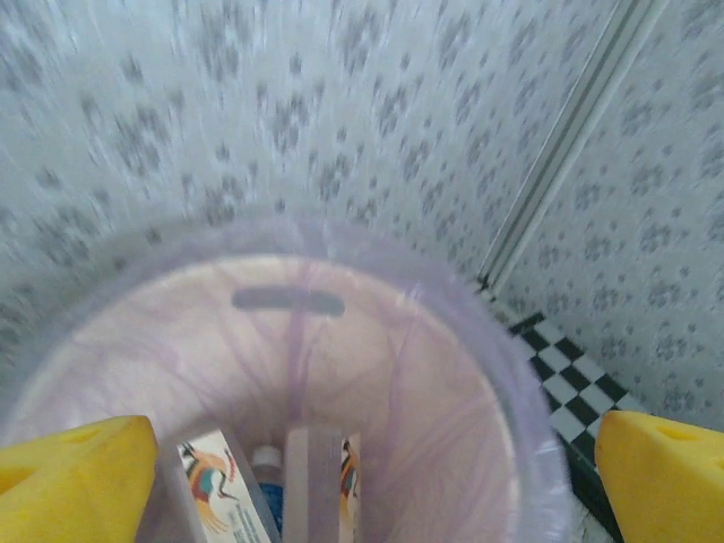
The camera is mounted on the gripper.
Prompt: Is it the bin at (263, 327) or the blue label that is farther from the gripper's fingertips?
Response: the blue label

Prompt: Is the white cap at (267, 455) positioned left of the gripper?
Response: yes

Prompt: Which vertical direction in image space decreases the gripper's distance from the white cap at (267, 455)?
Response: down

